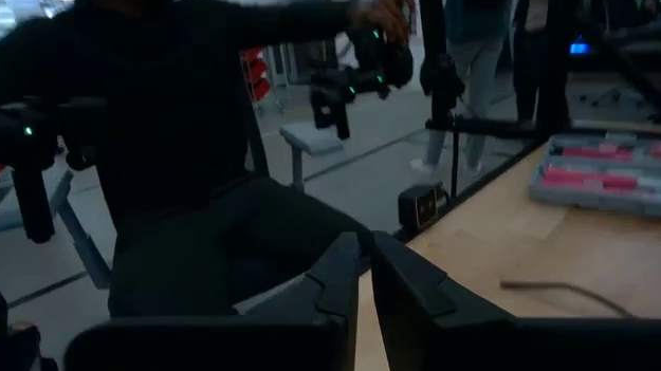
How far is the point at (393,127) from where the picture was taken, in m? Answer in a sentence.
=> Along the camera's viewing axis, the point at (393,127) is 3.916 m out.
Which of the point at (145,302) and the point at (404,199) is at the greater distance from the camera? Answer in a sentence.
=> Given the point at (145,302) and the point at (404,199), the farther one from the lens is the point at (145,302).
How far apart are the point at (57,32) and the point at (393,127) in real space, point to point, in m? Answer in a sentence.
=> Measured point to point, the point at (57,32) and the point at (393,127) are 3.518 m apart.
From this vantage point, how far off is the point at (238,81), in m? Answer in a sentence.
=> The estimated depth of the point at (238,81) from the camera is 0.866 m.
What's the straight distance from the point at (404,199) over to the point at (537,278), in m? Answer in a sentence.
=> In the real scene, the point at (404,199) and the point at (537,278) are separated by 0.163 m, point to point.
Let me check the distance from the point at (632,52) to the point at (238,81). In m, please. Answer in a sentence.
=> The direct distance between the point at (632,52) and the point at (238,81) works out to 1.016 m.
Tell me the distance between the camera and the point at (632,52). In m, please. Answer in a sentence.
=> In this image, the depth of the point at (632,52) is roughly 0.878 m.
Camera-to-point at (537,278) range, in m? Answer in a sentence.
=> From where the picture was taken, the point at (537,278) is about 0.336 m away.
